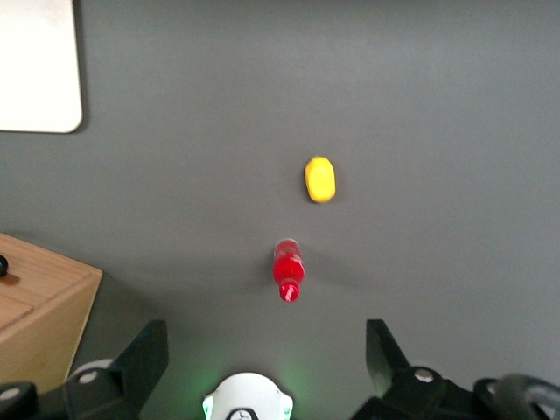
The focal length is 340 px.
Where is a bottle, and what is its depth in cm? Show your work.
Location: (288, 267)
Edge pixels: (272, 270), (304, 270)
Size in pixels = 304 - 272 = 32 px
Physical size ≈ 5.1 cm
Depth = focal length · physical size / size in pixels = 340 · 5.1 / 32 = 54.2 cm
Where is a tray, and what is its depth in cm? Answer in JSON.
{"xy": [36, 61], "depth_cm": 57.5}
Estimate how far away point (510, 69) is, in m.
0.601
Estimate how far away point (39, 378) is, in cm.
55.8
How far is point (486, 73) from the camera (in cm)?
60.2
